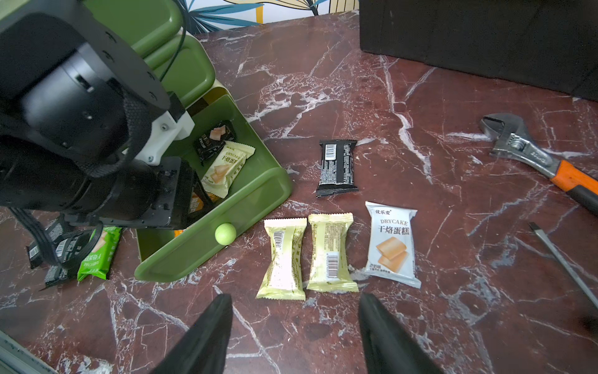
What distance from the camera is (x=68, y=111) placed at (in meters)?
0.114

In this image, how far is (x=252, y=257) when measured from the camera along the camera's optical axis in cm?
26.9

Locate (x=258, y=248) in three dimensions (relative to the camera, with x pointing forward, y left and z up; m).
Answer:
(0.273, 0.047, -0.078)

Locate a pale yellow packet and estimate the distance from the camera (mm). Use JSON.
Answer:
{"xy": [285, 258], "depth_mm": 232}

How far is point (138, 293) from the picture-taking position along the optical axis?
28.7 cm

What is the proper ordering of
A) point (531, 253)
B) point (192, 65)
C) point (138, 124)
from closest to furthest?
1. point (138, 124)
2. point (531, 253)
3. point (192, 65)

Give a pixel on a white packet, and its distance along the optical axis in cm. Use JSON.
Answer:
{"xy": [392, 243], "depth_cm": 22.2}

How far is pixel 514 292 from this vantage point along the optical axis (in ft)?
0.631

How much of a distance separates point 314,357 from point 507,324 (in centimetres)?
17.6

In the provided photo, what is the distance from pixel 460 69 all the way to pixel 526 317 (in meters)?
0.302

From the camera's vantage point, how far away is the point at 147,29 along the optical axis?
0.243 m

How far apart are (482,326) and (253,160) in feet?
1.037

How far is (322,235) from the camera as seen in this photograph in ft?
0.783

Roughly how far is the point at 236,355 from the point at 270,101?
1.187 ft

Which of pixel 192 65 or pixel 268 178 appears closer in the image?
pixel 268 178

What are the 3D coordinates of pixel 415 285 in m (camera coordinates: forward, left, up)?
(0.211, -0.122, -0.095)

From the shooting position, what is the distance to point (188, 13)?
1.894ft

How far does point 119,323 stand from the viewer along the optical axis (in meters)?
0.274

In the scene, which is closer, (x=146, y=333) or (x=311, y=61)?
(x=146, y=333)

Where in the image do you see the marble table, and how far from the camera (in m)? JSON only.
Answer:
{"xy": [420, 97], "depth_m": 0.316}
